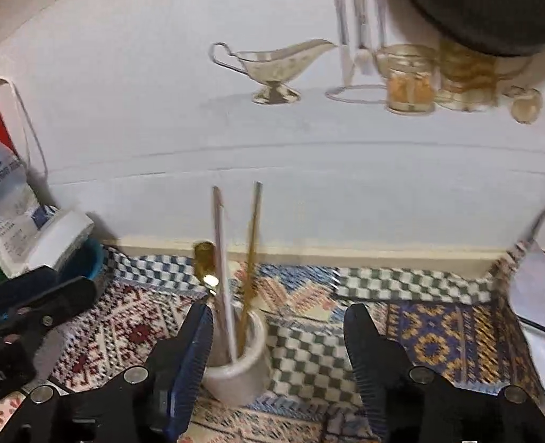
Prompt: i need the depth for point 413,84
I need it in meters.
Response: 0.296 meters

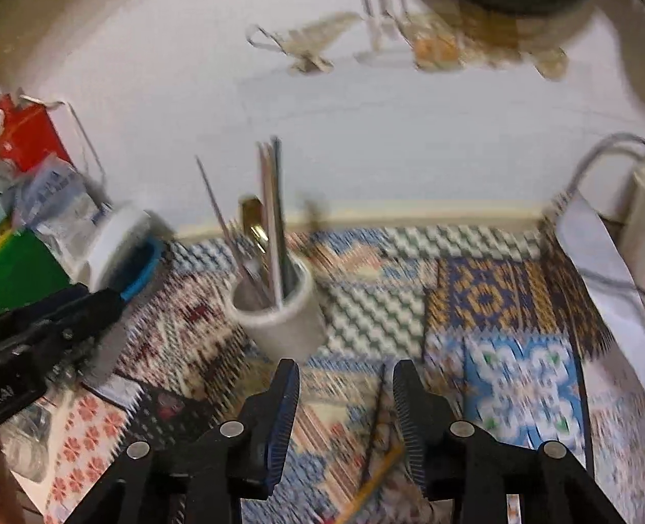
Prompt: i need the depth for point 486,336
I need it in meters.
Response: 0.304 meters

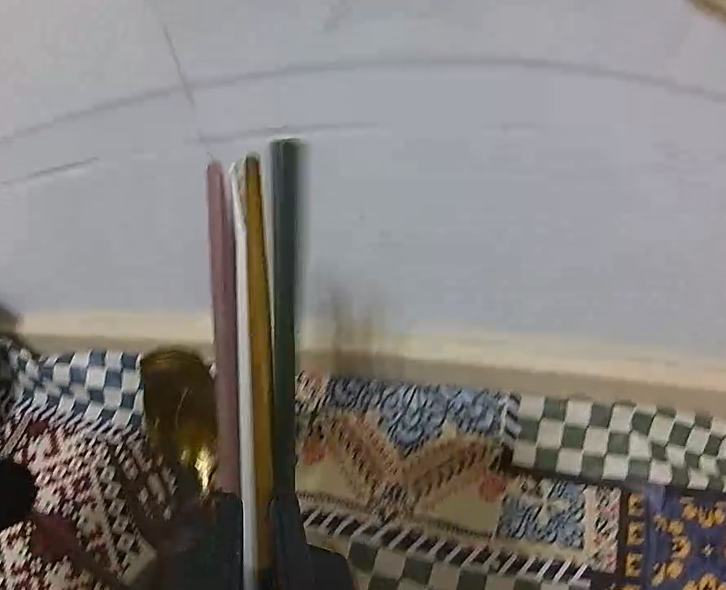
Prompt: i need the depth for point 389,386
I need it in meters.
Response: 0.294 meters

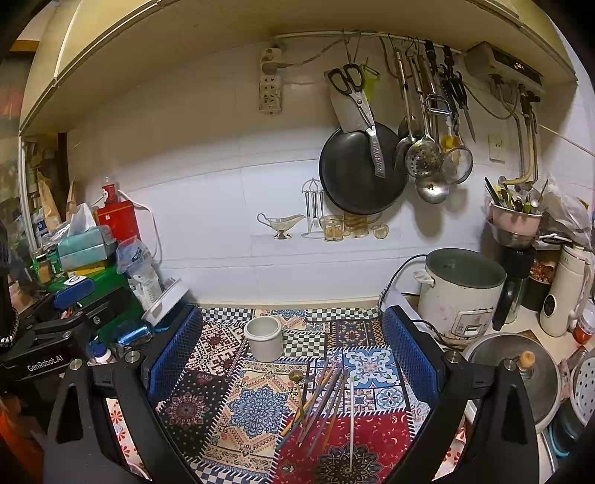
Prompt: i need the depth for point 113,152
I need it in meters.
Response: 0.607 meters

